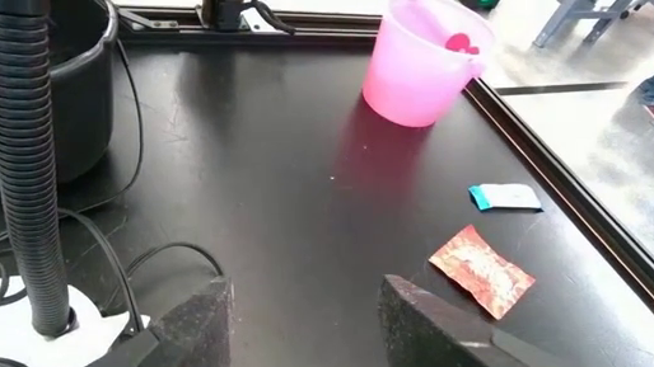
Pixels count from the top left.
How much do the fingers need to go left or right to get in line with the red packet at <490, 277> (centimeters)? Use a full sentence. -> The horizontal offset in the image from the tool tip to the red packet at <490, 277> is 21 centimetres to the right.
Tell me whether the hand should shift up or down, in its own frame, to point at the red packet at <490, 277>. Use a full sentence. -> In the tool frame, pointing straight at the red packet at <490, 277> requires the gripper to move down.
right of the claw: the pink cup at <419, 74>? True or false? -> true
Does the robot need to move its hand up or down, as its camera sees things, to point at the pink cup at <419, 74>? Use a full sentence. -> To point straight at the pink cup at <419, 74>, the robot's hand shifts in its camera picture up.
